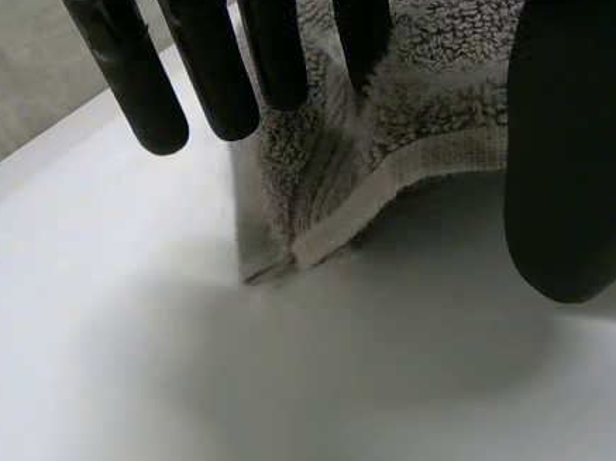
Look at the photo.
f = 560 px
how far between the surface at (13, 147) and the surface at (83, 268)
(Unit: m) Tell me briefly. Best guess: 0.39 m.
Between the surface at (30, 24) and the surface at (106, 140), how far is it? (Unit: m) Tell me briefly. About 0.24 m apart.
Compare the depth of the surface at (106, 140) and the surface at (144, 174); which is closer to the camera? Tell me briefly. The surface at (144, 174), it seems.
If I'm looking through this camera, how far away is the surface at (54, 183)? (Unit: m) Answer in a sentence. It's 0.40 m away.
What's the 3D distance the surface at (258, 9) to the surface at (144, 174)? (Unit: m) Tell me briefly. 0.22 m or so.
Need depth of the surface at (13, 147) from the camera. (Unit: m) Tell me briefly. Roughly 0.58 m.
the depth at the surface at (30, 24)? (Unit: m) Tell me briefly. About 0.58 m.
